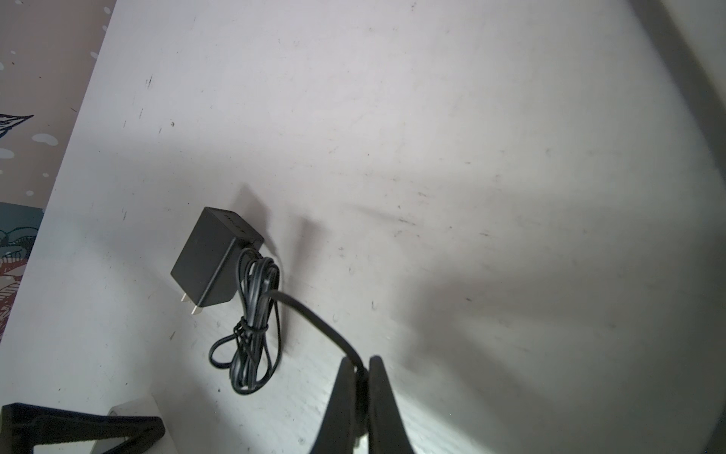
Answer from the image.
> I want to know how far pixel (473, 43) is from pixel (81, 190). I need it in centimetres. Number only.
50.1
> What's the camera depth reading for pixel (165, 94), in centimetres? Number only.
28.1
> What's nearer the camera in this picture, pixel (65, 244) or pixel (347, 166)?
pixel (347, 166)
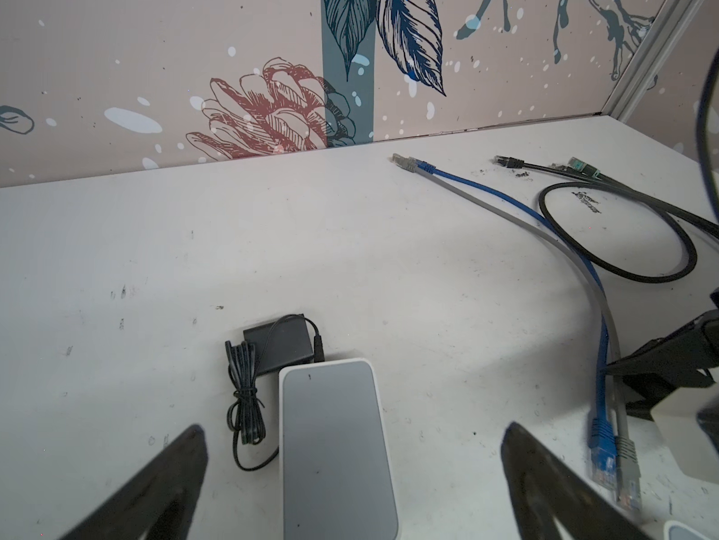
> I want to know how far pixel (67, 254) is from pixel (318, 447). I need it in centimetres. Number only.
33.5
> What's the camera depth reading for pixel (249, 296), in centimetres? Number only.
29.8
> What's nearer the camera in this picture, pixel (318, 447) or pixel (607, 233)?
pixel (318, 447)
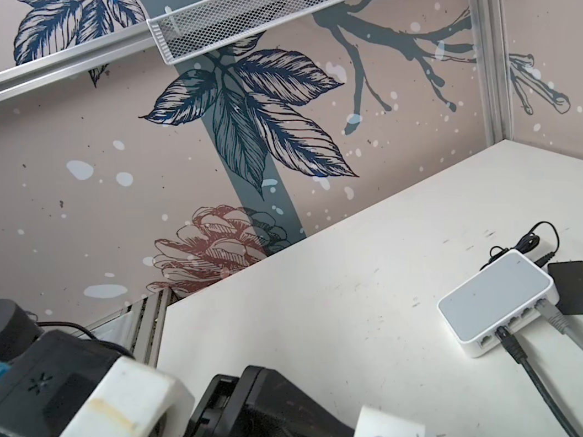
> I want to know how far pixel (506, 140) is from pixel (343, 345). I need it in centimetres. Number only.
52.9
> What's the camera depth reading for pixel (169, 268), in centimetres? Number only.
72.8
> What's nearer the camera in this picture, pixel (463, 225) or pixel (328, 172)?
pixel (463, 225)
